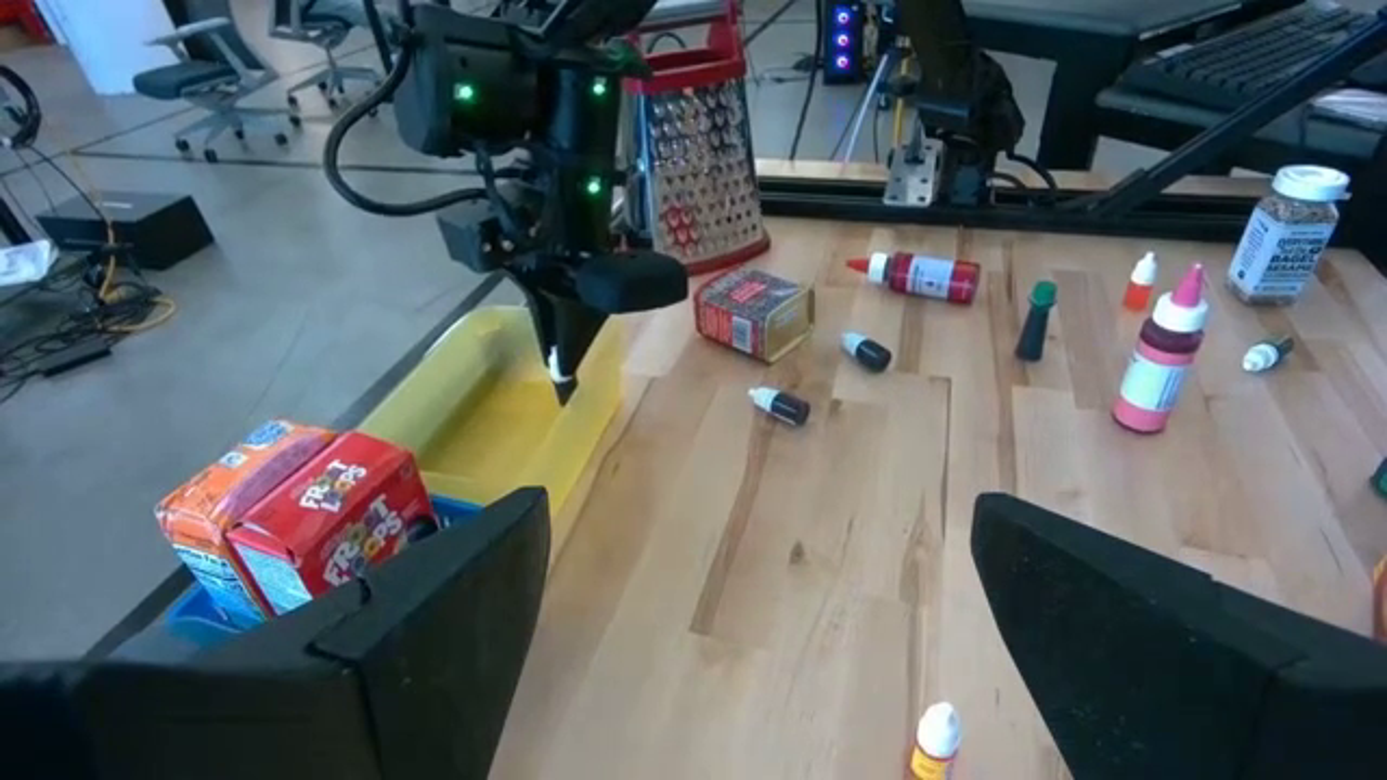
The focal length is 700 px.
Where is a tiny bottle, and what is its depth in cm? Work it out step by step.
Location: (1173, 332)
Endpoints: (1133, 430), (1200, 265)
Apparent size = sqrt((1200 - 1133)**2 + (430 - 265)**2) = 178 px
Real size ~ 10.1 cm
Distance from the camera = focal length * real size / apparent size = 700 * 10.1 / 178 = 39.7 cm
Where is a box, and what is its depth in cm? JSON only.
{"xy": [343, 512], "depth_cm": 30.4}
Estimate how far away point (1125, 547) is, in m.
0.084
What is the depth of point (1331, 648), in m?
0.060
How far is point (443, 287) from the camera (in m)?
2.144
